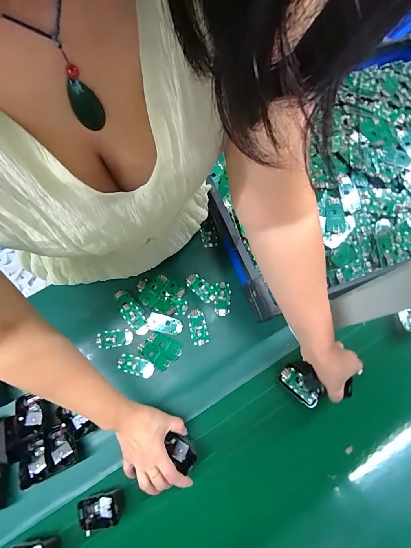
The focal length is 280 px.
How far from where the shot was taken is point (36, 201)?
0.622 ft

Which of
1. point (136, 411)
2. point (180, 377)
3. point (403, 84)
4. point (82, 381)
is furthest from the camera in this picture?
point (403, 84)

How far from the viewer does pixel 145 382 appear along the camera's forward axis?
19.11 inches

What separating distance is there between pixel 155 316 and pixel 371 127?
0.57 m

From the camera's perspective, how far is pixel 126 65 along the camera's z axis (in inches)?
6.27

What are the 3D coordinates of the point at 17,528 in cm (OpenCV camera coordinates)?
(-29.3, 39.7, 41.0)

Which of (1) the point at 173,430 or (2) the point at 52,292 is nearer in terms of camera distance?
(1) the point at 173,430

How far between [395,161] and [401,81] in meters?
0.25

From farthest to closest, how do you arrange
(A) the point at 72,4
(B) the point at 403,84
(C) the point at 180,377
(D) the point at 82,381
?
(B) the point at 403,84 > (C) the point at 180,377 > (D) the point at 82,381 > (A) the point at 72,4

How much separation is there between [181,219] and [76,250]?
180mm

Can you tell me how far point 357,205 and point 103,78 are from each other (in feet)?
1.69

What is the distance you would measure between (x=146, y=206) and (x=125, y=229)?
3.5cm

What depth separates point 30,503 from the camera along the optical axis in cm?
42.9

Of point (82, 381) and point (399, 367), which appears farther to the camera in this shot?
point (399, 367)

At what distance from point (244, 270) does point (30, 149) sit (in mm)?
367

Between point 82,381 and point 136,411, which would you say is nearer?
point 82,381

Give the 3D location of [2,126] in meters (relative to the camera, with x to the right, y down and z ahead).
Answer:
(-0.106, -0.076, 0.149)

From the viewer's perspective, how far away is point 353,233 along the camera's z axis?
0.54 m

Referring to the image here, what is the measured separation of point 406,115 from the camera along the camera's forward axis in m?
0.62

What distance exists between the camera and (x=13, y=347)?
11.09 inches

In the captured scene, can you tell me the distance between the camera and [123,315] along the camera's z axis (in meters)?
0.52

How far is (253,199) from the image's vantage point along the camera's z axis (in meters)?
0.30

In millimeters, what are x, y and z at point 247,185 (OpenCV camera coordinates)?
(41, -85, 288)
